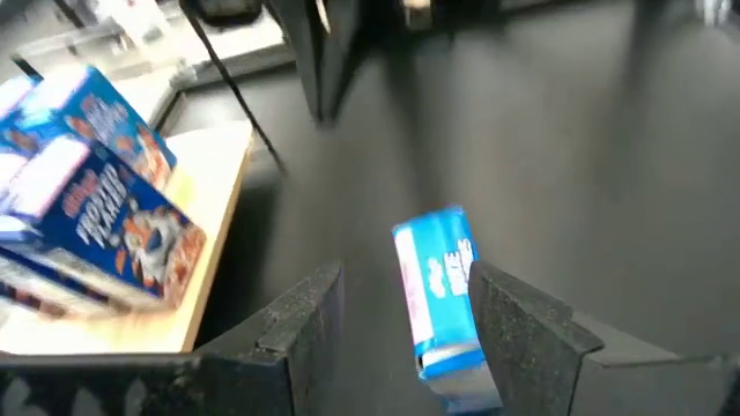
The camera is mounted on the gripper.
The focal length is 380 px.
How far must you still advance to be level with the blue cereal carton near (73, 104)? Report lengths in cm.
22.1 cm
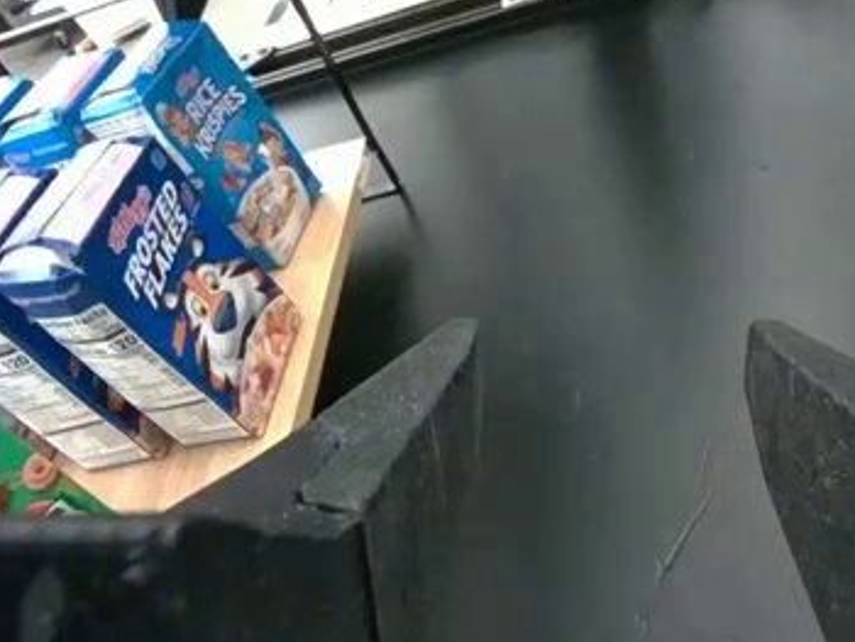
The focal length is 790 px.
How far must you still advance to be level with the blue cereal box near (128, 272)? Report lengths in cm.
16.6 cm
